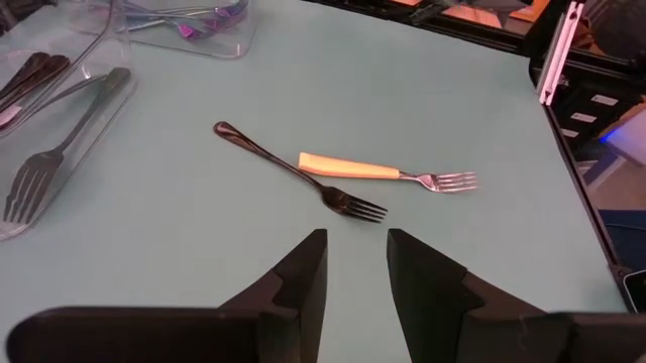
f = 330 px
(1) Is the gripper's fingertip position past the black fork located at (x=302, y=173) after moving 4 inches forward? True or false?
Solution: False.
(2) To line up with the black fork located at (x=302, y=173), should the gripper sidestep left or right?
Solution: Left.
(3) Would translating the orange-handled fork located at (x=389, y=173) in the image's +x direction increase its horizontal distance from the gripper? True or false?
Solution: True.
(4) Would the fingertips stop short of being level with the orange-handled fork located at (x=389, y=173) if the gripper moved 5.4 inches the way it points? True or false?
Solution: True.
